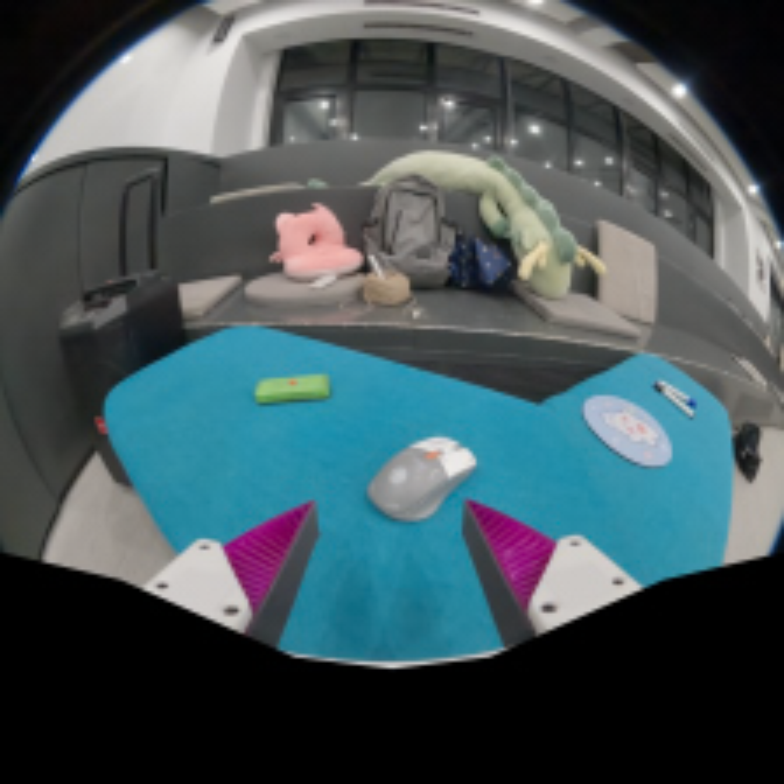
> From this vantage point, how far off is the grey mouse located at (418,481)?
approx. 27.5 cm
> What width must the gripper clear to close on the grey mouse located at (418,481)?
approx. 6.3 cm
